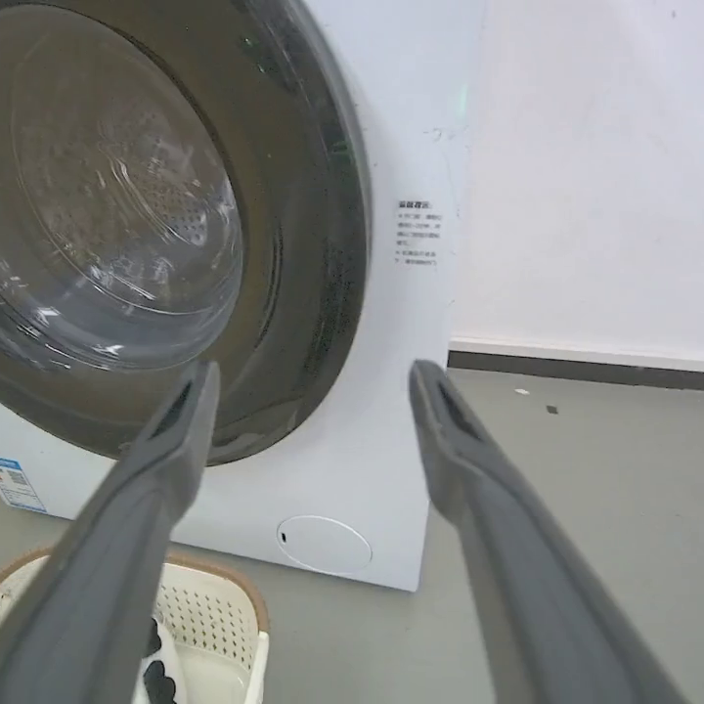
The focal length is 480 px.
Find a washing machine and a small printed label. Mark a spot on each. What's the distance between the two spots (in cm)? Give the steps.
Washing machine: pixel (147, 179), depth ≈ 41.4 cm
Small printed label: pixel (417, 247), depth ≈ 34.2 cm
Offset in the image plane ≈ 22.9 cm
Depth offset = 41.4 − 34.2 = 7.2 cm
Distance = √(offset in the image plane² + depth offset²) = √(22.9² + 7.2²) = 24.0 cm
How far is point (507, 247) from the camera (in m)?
0.841
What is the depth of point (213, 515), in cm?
59.3
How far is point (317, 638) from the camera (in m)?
0.569
